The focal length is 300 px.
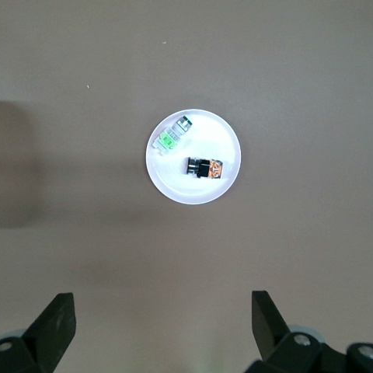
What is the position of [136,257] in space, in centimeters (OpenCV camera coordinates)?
(-10.6, 15.1, 63.5)

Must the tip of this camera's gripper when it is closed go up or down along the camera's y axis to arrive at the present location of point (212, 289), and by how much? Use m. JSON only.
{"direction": "down", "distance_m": 0.163}

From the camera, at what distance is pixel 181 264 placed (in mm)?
640

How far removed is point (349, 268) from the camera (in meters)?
0.646

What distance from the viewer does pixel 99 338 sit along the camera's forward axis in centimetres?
66.9

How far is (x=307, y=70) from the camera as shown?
0.572 m

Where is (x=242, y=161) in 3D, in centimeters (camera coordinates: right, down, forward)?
(11.1, -4.9, 60.3)

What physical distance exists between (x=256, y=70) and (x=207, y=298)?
47.8cm

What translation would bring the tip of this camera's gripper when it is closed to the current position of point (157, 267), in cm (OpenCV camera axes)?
(-4.8, 11.3, 47.7)

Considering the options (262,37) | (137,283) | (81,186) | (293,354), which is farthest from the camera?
(137,283)

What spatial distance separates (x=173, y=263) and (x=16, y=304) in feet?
1.182

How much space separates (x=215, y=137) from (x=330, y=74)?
25.0cm

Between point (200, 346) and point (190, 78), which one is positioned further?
point (200, 346)

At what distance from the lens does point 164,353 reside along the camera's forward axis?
678 mm

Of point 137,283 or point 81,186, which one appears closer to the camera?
point 81,186

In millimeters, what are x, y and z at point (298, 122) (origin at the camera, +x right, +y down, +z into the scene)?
(218, -125, 590)

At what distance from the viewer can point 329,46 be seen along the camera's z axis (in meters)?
0.565

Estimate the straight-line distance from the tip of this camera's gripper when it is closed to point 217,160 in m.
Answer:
0.451

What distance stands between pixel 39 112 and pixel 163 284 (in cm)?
43.2

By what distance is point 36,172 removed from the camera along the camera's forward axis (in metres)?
0.600

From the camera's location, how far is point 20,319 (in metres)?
0.658

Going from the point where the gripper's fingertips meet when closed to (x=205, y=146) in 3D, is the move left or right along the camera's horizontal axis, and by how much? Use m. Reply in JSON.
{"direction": "right", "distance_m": 0.050}

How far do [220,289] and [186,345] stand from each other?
15.6 cm

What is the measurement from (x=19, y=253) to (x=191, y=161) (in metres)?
0.414

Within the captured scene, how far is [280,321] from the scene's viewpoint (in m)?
0.118

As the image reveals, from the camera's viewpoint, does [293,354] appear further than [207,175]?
No

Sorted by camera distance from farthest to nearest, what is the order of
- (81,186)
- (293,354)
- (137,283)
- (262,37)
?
(137,283), (81,186), (262,37), (293,354)
